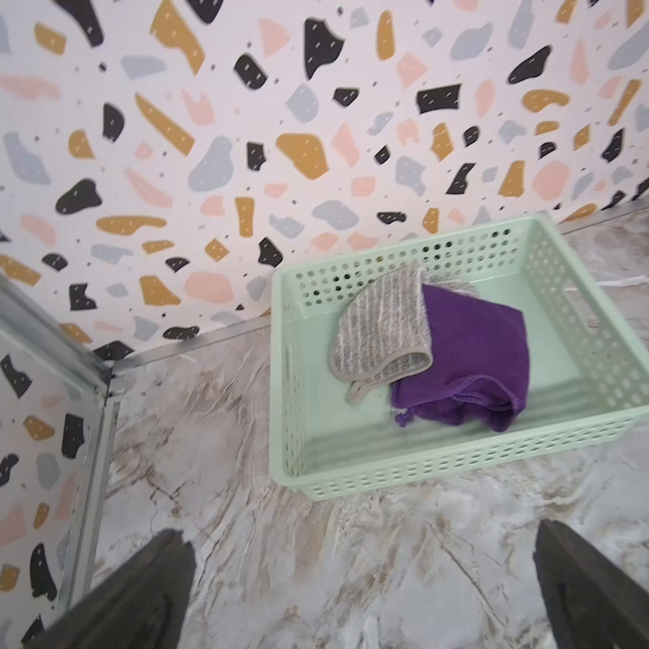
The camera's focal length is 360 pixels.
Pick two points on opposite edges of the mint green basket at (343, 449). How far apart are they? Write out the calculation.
Real size ≈ 33.4 cm
Edges: (271, 389), (623, 318)
Apparent size = √((623 − 271)² + (389 − 318)²) = 359 px
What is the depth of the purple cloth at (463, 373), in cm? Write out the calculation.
Real size ≈ 14.5 cm
Edges: (450, 424), (484, 300)
Apparent size = √((484 − 450)² + (424 − 300)²) = 129 px
Distance from the camera = focal length × real size / apparent size = 360 × 14.5 / 129 = 40.5 cm
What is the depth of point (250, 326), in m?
0.503
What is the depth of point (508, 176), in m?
0.491
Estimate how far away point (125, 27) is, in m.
0.294
